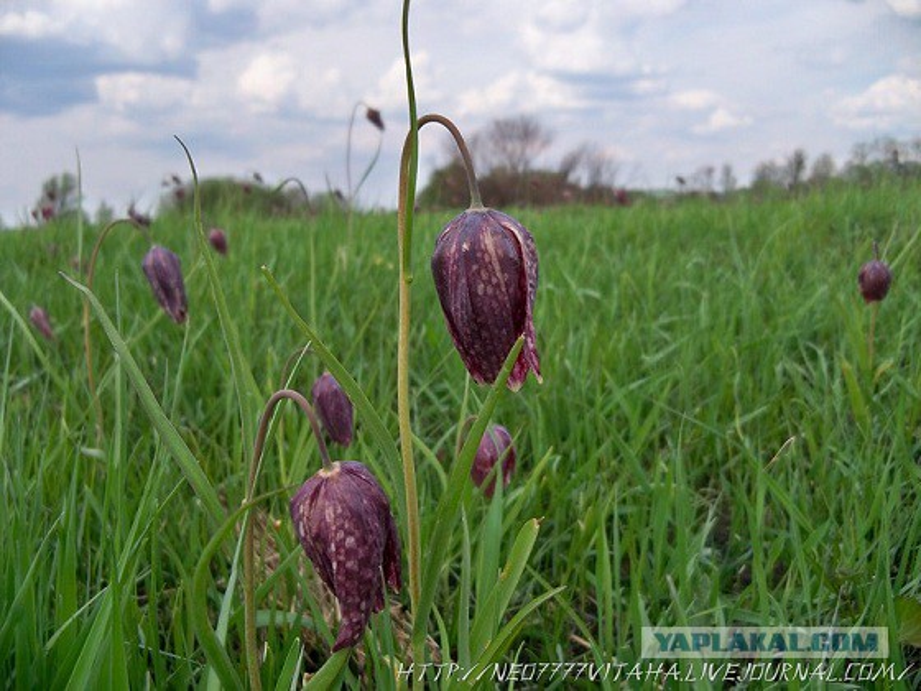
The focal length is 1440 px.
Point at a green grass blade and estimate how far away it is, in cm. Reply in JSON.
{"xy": [226, 321], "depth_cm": 32.7}
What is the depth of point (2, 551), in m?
0.362
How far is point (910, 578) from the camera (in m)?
0.401
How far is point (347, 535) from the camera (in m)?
0.315
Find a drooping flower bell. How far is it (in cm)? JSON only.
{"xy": [349, 542], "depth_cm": 31.5}
